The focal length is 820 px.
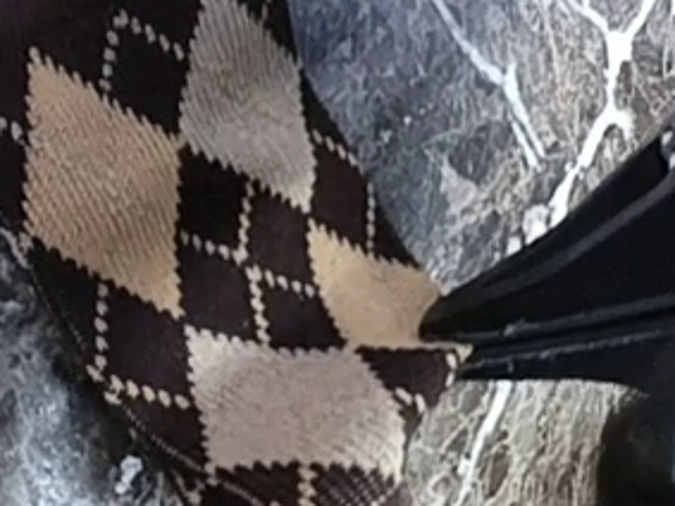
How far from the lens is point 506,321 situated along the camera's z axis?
0.508 feet

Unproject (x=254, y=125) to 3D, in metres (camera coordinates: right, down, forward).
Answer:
(-0.017, -0.026, 0.167)

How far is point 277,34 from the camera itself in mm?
169

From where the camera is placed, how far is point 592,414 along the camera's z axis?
0.252 meters

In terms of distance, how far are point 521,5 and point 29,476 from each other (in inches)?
7.51

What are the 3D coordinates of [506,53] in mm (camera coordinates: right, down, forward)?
(50, -58, 234)

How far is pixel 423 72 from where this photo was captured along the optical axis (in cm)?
21.2

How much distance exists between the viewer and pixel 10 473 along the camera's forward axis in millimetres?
142

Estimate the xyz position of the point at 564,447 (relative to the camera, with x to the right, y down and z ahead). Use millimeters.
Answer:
(69, 61, 242)

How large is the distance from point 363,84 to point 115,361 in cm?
9.4

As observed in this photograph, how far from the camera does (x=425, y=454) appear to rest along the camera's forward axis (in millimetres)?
206

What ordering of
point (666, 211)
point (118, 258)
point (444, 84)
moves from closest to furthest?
point (666, 211) < point (118, 258) < point (444, 84)

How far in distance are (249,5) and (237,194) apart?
39 millimetres

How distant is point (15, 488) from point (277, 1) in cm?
11.2

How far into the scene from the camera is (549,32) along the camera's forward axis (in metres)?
0.249

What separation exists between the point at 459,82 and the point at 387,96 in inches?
1.11

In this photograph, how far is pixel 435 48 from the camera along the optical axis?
0.216m

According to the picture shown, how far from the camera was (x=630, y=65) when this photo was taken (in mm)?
279

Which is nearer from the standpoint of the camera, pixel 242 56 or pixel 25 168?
pixel 25 168

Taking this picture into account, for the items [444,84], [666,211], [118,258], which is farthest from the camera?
[444,84]

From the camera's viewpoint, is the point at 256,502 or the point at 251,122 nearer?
the point at 256,502

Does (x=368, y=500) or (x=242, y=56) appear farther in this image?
(x=242, y=56)

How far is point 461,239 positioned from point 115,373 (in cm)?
10.6
